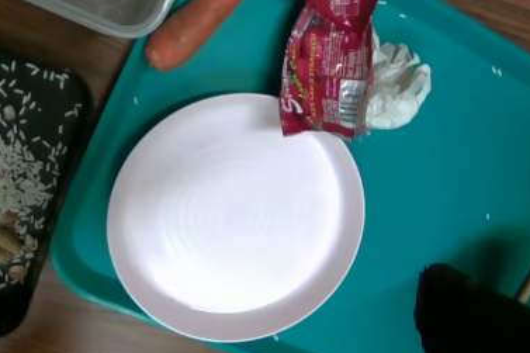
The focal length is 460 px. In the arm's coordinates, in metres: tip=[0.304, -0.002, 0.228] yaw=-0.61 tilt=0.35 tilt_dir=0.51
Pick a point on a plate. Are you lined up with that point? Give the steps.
Plate: at (234, 215)
Going straight down, the gripper lands at: (148, 119)
Error right in the image ≈ 0.062 m
Error up in the image ≈ -0.071 m
Image right, in the arm's axes = (cos(yaw), sin(yaw)) = (cos(-0.61), sin(-0.61)) = (0.820, -0.573)
Image up, in the arm's axes = (-sin(yaw), cos(yaw)) = (0.573, 0.820)
Move = error right × image right + error up × image up = 0.062 × (0.820, -0.573) + (-0.071) × (0.573, 0.820) = (0.010, -0.094) m
Goal = tip + move = (0.304, -0.002) + (0.010, -0.094) = (0.314, -0.096) m
Distance to move = √(0.010² + (-0.094)²) = 0.095 m
Lined up (within 0.02 m)? 0.095 ≥ 0.02, so no
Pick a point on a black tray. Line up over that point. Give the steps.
Black tray: at (66, 96)
Going straight down, the gripper lands at: (148, 119)
Error right in the image ≈ -0.055 m
Error up in the image ≈ 0.016 m
Image right, in the arm's axes = (cos(yaw), sin(yaw)) = (cos(-0.61), sin(-0.61)) = (0.820, -0.573)
Image up, in the arm's axes = (-sin(yaw), cos(yaw)) = (0.573, 0.820)
Move = error right × image right + error up × image up = -0.055 × (0.820, -0.573) + 0.016 × (0.573, 0.820) = (-0.036, 0.045) m
Goal = tip + move = (0.304, -0.002) + (-0.036, 0.045) = (0.268, 0.043) m
Distance to move = √((-0.036)² + 0.045²) = 0.058 m
Already lined up (within 0.02 m)? 0.058 ≥ 0.02, so no
